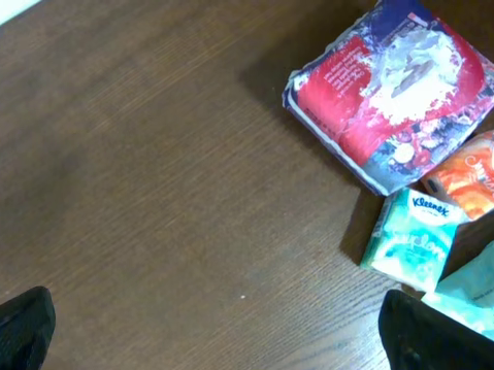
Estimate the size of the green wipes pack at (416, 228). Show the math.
Real span ~ 7.4 cm
Endpoints: (396, 279), (429, 196)
Apparent span = sqrt((429 - 396)**2 + (279 - 196)**2) = 89 px
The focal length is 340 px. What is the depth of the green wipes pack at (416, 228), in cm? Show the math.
Depth = focal length * real span / apparent span = 340 * 7.4 / 89 = 28.3 cm
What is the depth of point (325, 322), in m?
0.280
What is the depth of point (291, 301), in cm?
28.3
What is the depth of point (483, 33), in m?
0.330
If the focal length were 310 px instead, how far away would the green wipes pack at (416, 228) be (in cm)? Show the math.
Depth = focal length * real span / apparent span = 310 * 7.4 / 89 = 25.8 cm
